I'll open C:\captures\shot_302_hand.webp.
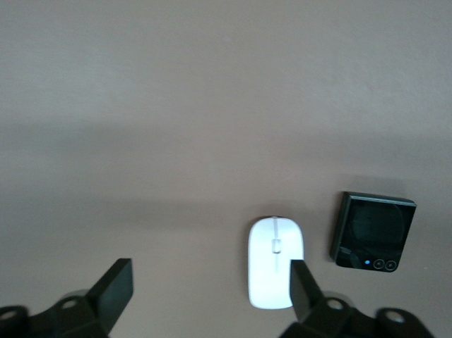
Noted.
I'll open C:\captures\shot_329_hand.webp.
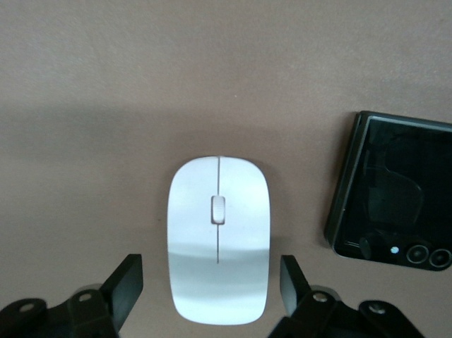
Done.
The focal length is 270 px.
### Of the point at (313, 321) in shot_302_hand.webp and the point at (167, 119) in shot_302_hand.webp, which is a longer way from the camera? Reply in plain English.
It's the point at (167, 119) in shot_302_hand.webp.

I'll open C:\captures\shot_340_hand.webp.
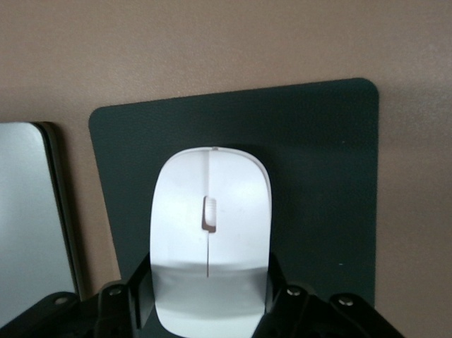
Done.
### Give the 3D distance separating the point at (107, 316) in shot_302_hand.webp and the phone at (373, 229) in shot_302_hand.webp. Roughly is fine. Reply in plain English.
~27 centimeters

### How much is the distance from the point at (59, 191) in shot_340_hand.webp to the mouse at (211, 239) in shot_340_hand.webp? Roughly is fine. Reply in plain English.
That's roughly 11 centimeters.

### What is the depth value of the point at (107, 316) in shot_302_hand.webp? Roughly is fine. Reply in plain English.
It's about 12 centimeters away.

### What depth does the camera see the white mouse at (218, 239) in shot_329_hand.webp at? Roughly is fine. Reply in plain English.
Looks like 14 centimeters.

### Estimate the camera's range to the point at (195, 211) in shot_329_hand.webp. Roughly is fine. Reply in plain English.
I'd estimate 14 centimeters.

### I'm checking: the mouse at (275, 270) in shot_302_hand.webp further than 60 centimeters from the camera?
No.

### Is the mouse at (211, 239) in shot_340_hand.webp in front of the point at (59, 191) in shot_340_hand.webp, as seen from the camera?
Yes.

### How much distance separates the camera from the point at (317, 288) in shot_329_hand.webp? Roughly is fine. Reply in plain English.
Maybe 16 centimeters.

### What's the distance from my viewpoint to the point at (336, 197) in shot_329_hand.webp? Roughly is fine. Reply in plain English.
Estimated at 16 centimeters.

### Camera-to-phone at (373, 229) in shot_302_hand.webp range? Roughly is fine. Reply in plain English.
29 centimeters or so.

